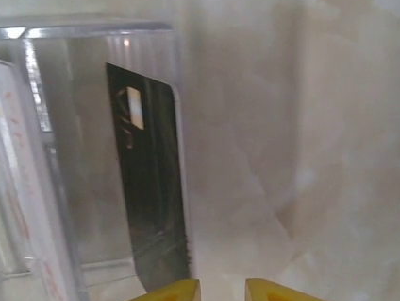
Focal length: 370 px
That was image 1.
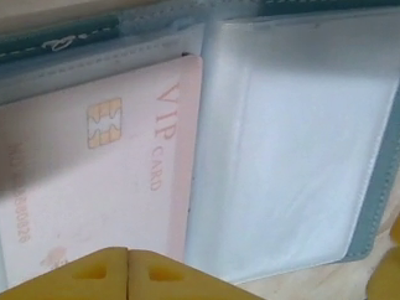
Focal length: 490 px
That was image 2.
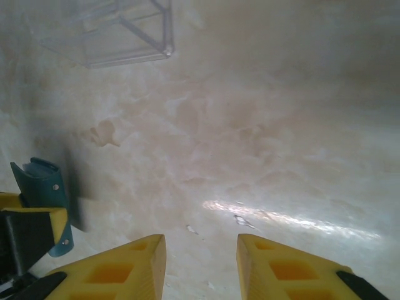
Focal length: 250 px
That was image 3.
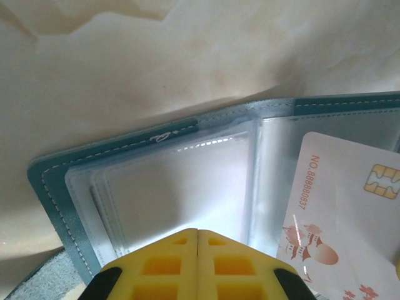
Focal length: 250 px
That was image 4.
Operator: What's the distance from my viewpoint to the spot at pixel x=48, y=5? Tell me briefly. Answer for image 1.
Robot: The depth of the spot at pixel x=48, y=5 is 132 millimetres.
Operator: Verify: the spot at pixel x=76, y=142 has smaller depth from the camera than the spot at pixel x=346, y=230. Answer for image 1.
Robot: Yes
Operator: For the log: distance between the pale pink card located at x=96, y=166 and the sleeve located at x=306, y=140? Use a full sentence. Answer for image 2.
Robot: The real-world distance between the pale pink card located at x=96, y=166 and the sleeve located at x=306, y=140 is approximately 67 millimetres.
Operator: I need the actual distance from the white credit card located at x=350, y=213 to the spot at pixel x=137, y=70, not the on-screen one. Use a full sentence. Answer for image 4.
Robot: The white credit card located at x=350, y=213 and the spot at pixel x=137, y=70 are 89 millimetres apart.
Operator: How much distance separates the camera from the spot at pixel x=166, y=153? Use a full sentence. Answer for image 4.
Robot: Relative to the camera, the spot at pixel x=166, y=153 sits at a depth of 89 millimetres.
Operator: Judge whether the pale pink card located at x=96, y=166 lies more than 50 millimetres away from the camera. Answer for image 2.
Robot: Yes
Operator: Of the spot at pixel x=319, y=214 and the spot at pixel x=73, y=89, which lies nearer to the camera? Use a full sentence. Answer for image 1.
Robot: From the camera's viewpoint, the closer of the spot at pixel x=319, y=214 and the spot at pixel x=73, y=89 is the spot at pixel x=73, y=89.
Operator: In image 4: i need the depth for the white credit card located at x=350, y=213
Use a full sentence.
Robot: The image puts the white credit card located at x=350, y=213 at a depth of 89 millimetres.
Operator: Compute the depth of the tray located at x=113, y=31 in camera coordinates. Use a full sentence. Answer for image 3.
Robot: The tray located at x=113, y=31 appears at a camera distance of 210 millimetres.
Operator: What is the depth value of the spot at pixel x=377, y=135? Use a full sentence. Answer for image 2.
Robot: The spot at pixel x=377, y=135 lies at roughly 160 millimetres from the camera.
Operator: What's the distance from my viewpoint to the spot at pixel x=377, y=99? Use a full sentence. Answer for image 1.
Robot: The z-distance from the camera to the spot at pixel x=377, y=99 is 159 millimetres.
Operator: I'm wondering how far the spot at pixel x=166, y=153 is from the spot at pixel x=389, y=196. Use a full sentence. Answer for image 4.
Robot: The spot at pixel x=166, y=153 lies at a distance from the spot at pixel x=389, y=196 of about 75 millimetres.
